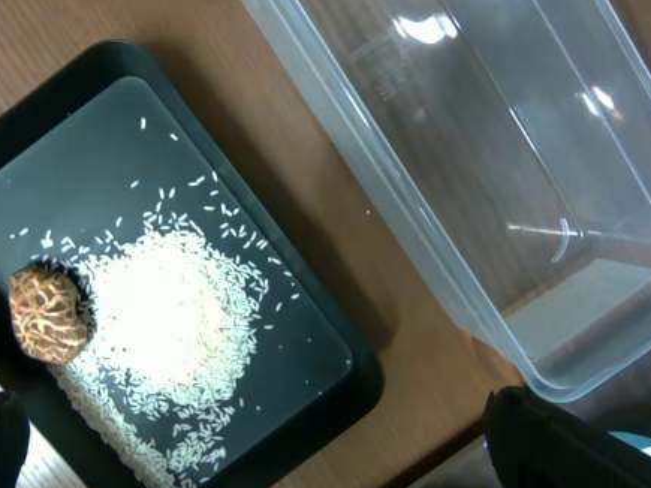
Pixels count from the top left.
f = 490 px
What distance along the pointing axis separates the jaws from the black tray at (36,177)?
228 millimeters

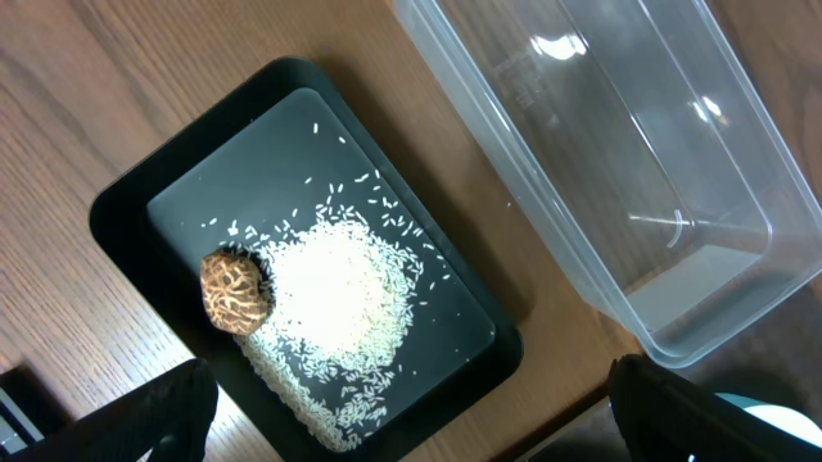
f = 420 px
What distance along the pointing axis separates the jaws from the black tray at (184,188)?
223 millimeters

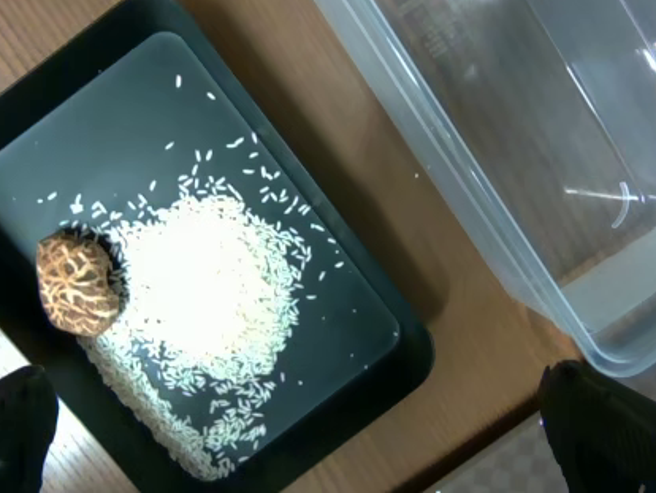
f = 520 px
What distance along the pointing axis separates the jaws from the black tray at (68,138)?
228 millimeters

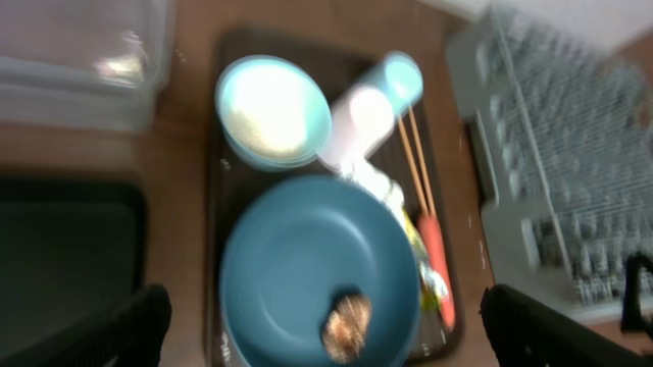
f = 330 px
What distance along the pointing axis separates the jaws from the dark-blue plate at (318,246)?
224 millimeters

